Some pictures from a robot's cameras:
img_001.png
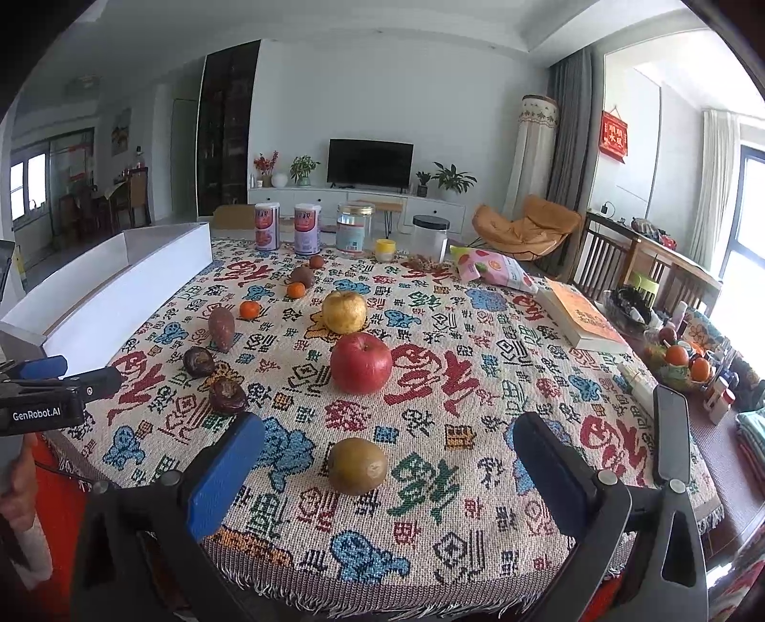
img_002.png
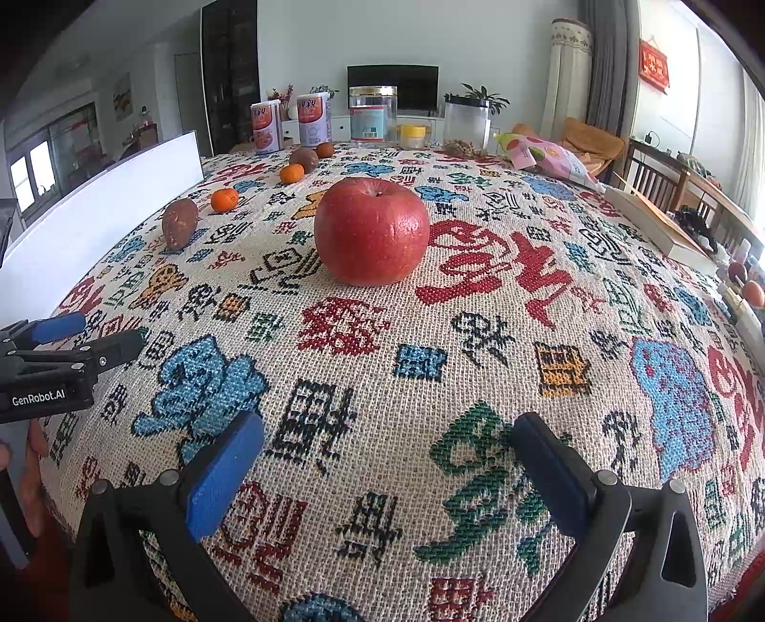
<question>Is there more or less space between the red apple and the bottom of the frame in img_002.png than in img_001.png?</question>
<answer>more</answer>
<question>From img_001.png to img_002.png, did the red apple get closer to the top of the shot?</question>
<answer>yes</answer>
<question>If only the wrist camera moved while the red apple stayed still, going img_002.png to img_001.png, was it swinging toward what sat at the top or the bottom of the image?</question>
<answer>the top</answer>
